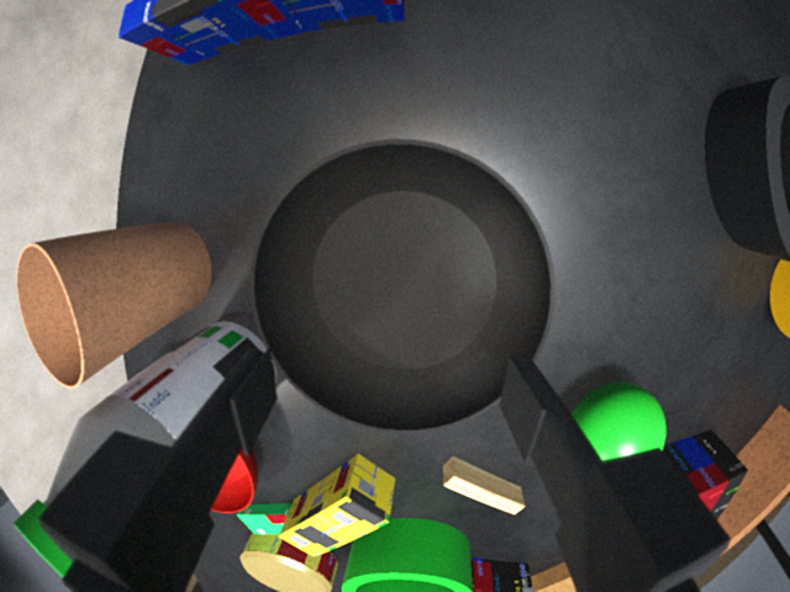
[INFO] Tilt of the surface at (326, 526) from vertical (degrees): 90
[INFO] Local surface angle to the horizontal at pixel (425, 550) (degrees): 90
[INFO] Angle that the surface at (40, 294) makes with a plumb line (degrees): 2
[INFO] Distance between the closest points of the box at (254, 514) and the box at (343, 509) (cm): 0.9
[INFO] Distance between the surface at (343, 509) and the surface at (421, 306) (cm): 12.1
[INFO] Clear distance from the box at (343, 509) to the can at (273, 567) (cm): 3.7
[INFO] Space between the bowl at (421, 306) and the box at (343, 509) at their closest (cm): 5.2
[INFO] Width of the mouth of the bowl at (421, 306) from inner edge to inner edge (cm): 11.6
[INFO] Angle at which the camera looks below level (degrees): 72
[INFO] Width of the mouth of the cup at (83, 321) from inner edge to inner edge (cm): 5.8
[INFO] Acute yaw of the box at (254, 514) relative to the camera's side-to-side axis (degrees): 22
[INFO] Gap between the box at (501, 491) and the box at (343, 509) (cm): 3.3
